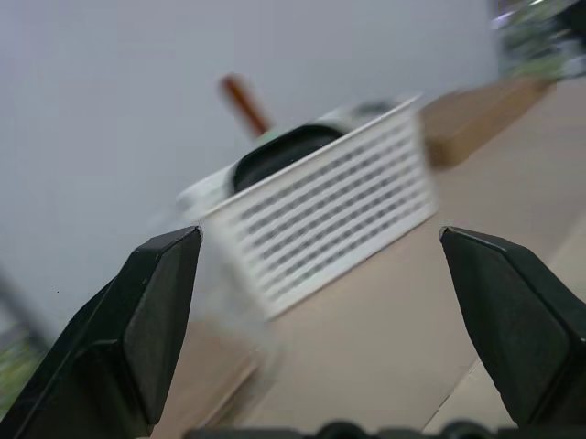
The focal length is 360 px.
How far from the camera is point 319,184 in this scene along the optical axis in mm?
338

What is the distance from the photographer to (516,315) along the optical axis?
0.233 ft

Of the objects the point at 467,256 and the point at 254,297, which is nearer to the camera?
the point at 467,256

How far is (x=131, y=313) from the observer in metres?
0.06

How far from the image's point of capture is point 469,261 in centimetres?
9.0

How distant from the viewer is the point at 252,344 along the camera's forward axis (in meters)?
0.28

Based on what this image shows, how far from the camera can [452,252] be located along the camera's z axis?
0.323ft

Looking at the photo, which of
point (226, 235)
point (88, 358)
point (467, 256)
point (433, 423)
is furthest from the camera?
point (226, 235)

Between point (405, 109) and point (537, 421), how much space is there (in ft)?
1.06

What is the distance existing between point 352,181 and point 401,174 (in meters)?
0.05

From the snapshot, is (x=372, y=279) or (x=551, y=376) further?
(x=372, y=279)

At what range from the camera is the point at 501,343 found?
0.251 feet

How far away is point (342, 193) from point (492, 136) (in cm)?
30.8

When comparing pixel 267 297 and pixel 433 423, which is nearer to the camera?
pixel 433 423

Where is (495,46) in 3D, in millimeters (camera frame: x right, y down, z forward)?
(524, -457, 931)

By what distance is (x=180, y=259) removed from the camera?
0.09m

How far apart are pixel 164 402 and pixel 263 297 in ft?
0.91

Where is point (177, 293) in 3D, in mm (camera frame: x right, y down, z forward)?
(-27, 17, 82)

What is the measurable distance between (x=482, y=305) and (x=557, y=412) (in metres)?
0.03

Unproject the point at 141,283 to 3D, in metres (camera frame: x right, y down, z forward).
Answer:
(-0.029, 0.012, 0.067)

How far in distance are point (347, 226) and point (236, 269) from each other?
4.49 inches

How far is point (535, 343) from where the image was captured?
66 millimetres

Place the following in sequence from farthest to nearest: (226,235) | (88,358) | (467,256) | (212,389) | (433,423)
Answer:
(226,235) > (212,389) > (433,423) > (467,256) > (88,358)
